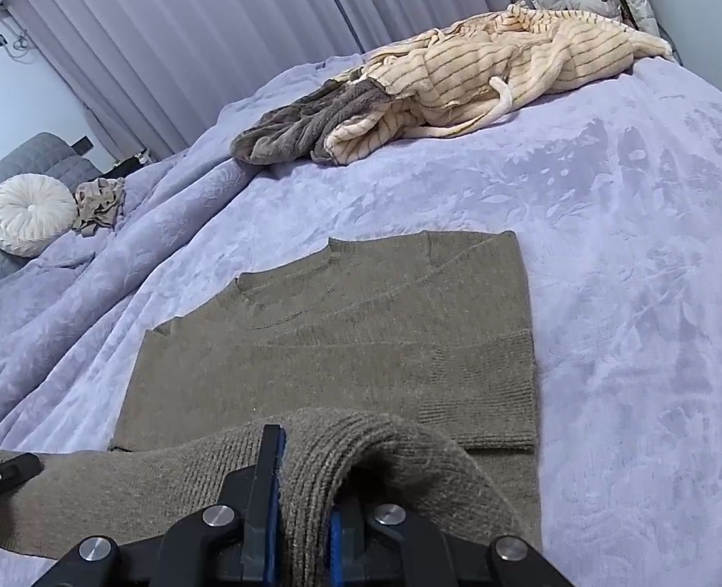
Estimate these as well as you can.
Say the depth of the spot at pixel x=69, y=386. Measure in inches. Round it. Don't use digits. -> twenty inches
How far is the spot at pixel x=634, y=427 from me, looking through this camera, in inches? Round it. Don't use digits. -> eight inches
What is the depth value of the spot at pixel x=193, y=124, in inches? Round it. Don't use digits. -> seventy-one inches
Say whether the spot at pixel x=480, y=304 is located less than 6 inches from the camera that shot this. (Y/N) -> N
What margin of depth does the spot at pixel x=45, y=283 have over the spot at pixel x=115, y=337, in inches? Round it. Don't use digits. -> fourteen inches
